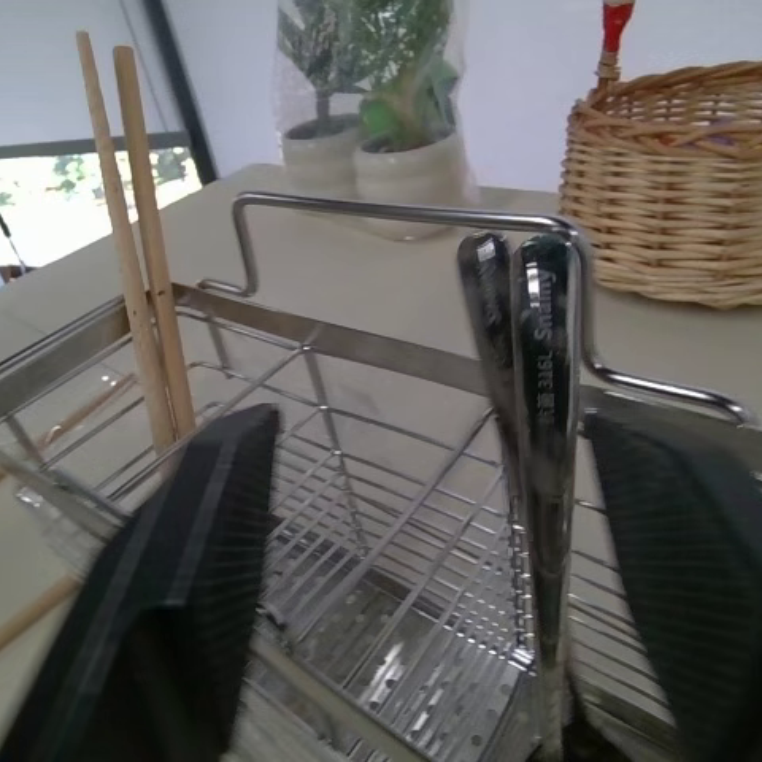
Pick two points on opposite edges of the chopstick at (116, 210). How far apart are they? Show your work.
Real size ~ 13.7 cm
Endpoints: (80, 32), (166, 448)
Size in the image = sqrt((166 - 80)**2 + (448 - 32)**2) = 425 px
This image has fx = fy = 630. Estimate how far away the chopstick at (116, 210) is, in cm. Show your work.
Depth = focal length * real size / size in the image = 630 * 13.7 / 425 = 20.3 cm
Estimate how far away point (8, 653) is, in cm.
27.3
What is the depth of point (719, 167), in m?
0.327
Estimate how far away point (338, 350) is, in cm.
18.3
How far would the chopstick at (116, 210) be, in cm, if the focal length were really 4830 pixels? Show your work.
Depth = focal length * real size / size in the image = 4830 * 13.7 / 425 = 155.7 cm
